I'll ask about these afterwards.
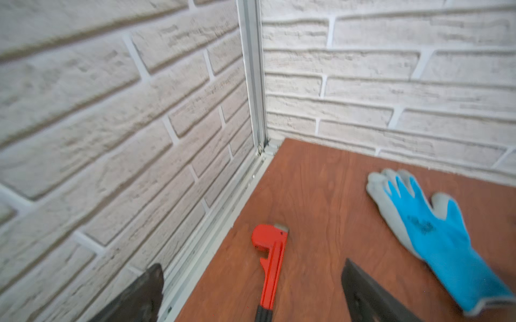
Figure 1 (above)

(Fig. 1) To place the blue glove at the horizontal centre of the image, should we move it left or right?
left
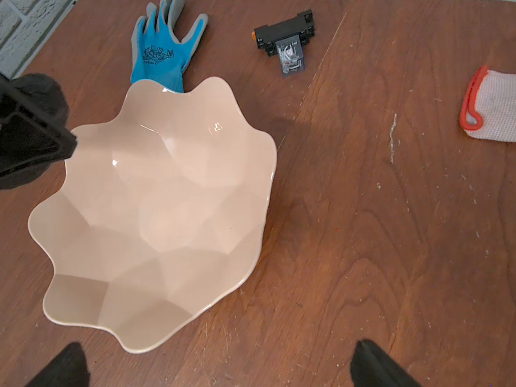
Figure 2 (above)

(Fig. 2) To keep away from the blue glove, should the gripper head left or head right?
right
